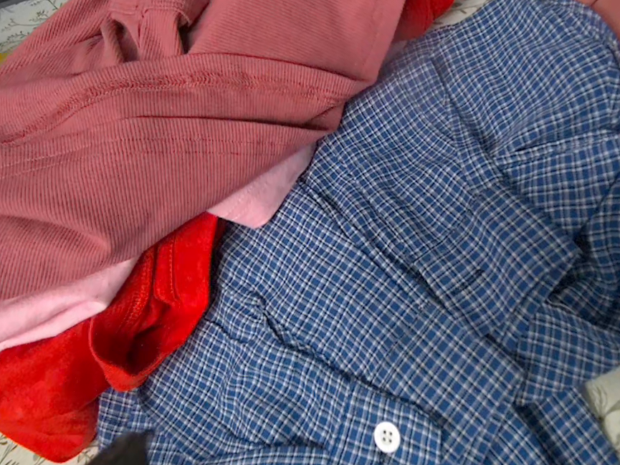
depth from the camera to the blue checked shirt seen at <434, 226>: 25.1 centimetres
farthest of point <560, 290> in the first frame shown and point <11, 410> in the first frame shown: point <11, 410> in the first frame shown
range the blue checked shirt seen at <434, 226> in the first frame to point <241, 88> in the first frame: 12.5 centimetres
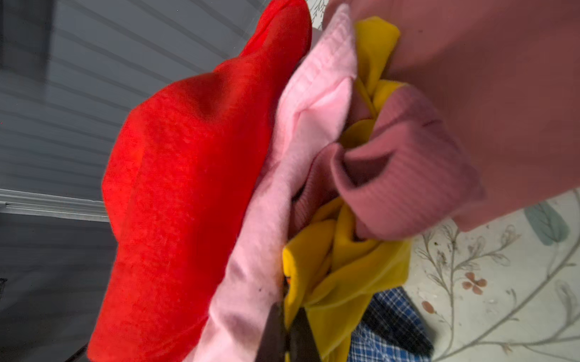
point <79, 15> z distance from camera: 38.3 centimetres
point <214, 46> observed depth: 47.2 centimetres
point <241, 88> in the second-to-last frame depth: 26.6 centimetres
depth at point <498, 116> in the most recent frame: 13.6 centimetres
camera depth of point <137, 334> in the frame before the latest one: 31.9 centimetres
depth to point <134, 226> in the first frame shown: 26.3 centimetres
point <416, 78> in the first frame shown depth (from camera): 28.6 centimetres
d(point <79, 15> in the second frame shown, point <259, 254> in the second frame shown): 51.6 centimetres
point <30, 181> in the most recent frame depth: 64.5 centimetres
